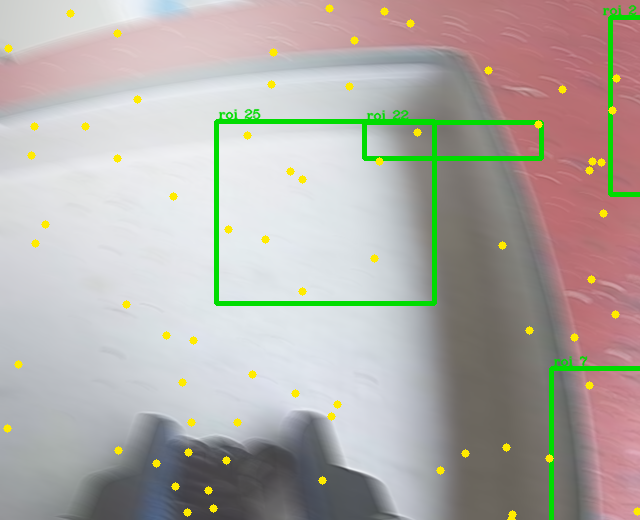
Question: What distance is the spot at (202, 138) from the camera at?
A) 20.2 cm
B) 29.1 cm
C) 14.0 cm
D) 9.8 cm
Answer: A)

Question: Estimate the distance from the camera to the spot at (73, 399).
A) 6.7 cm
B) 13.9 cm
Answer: B)

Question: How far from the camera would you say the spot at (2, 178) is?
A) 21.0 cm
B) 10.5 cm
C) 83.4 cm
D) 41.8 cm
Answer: A)

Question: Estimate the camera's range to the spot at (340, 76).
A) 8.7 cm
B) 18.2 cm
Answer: B)

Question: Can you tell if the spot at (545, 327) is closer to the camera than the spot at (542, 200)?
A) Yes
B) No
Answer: A)

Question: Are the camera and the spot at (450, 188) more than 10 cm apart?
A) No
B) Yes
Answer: B)

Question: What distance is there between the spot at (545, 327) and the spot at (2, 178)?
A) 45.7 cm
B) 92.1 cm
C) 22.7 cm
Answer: C)

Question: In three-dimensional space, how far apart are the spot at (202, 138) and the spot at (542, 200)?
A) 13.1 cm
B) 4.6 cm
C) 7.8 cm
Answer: A)

